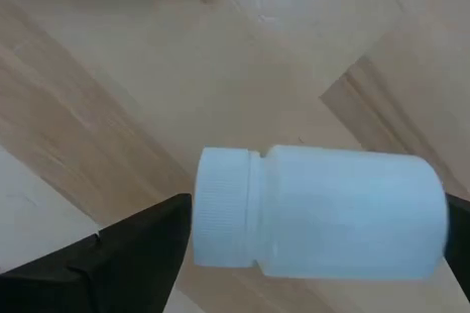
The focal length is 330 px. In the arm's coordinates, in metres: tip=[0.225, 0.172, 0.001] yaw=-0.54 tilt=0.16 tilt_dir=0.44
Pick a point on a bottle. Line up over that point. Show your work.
Bottle: pixel (321, 213)
Spot straight below the gripper: (313, 204)
Error right in the image ≈ -0.002 m
Error up in the image ≈ 0.006 m, after correcting for the viewing angle (in raw pixels, the point is below the landing spot)
Image right, in the arm's axes = (cos(yaw), sin(yaw)) = (cos(-0.54), sin(-0.54)) = (0.858, -0.514)
Image up, in the arm's axes = (-sin(yaw), cos(yaw)) = (0.514, 0.858)
Move = error right * image right + error up * image up = -0.002 * (0.858, -0.514) + 0.006 * (0.514, 0.858) = (0.001, 0.006) m
Goal = tip + move = (0.225, 0.172) + (0.001, 0.006) = (0.226, 0.178) m
Length of the move = sqrt(0.001^2 + 0.006^2) = 0.006 m
Lined up before the move (within 0.02 m)? 0.006 < 0.02, so yes
